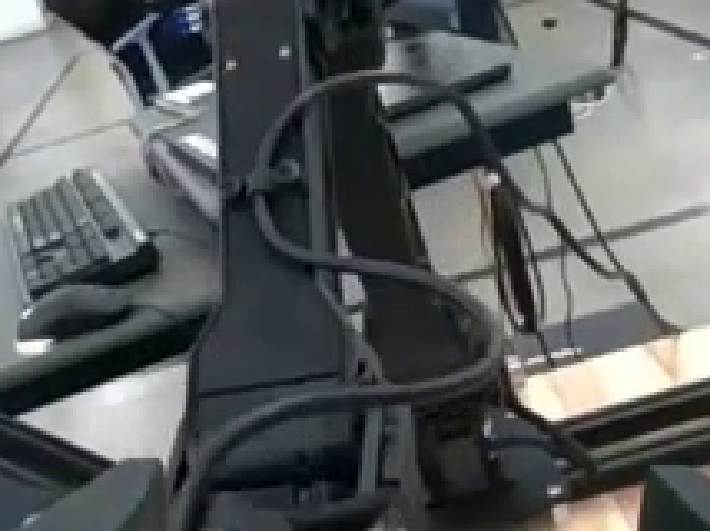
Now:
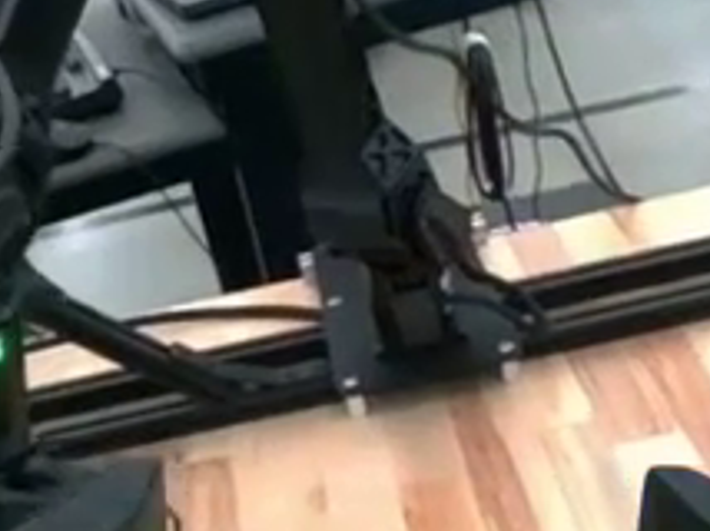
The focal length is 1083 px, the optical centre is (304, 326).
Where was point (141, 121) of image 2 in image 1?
[177, 280]
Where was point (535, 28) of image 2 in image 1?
[552, 155]
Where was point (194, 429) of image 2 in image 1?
out of view
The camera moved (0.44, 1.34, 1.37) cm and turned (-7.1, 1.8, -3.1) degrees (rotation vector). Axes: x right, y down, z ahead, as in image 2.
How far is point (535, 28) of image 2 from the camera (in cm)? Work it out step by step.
In image 1: (552, 155)
Lens distortion: small
Without the rotation = (552, 155) rotated by (7.1, -1.8, 3.1) degrees = (535, 29)
Disparity in y = 29 − 28 = 1 px, too small to triangulate
Depth by eye ≈ 369.9 cm
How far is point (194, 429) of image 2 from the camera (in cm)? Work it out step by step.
In image 1: out of view, so can't triangulate
Depth by eye ≈ 76.2 cm
